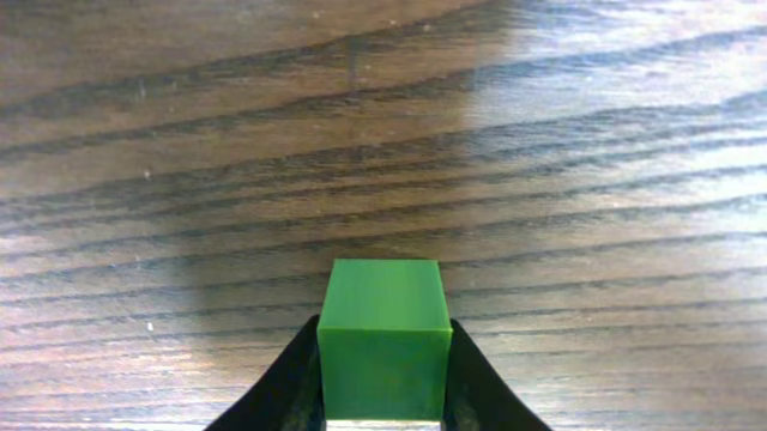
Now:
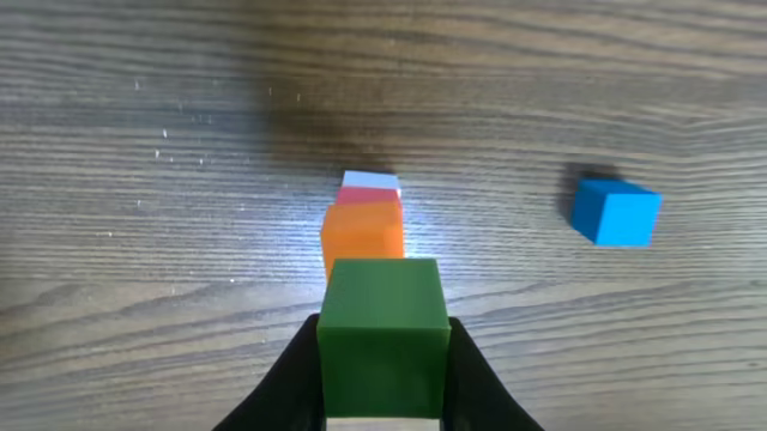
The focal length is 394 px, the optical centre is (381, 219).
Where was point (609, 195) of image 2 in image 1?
out of view
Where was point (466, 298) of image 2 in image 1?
[690, 49]
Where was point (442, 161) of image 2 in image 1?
out of view
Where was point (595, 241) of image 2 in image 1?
out of view
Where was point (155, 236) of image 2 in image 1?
out of view
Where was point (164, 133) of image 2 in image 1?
out of view
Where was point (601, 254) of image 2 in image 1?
out of view
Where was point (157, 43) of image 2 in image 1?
out of view
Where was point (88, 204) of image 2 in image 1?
out of view
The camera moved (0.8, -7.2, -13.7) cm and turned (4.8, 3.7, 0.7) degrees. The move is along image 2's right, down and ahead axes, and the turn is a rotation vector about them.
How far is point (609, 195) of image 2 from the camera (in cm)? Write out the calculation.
Same point in image 1: out of view, so can't triangulate
Depth ≈ 17.6 cm
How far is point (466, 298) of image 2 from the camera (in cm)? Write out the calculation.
Same point in image 1: (690, 49)
Lens distortion: small
Corrected for the turn = (690, 49) rotated by (-4.8, -3.7, -0.7) degrees = (641, 90)
Shift in y = 90 − 298 = -208 px
Pixels from centre = 90 − 219 = -129 px
Depth = (focal length × move down − pixels from centre × move ahead) / shift = (394 × (-7.2) − (-129) × (-13.7)) / (-208) = (-2836.8 − 1767.3) / (-208) = -4604.1 / (-208) = 22.1 cm
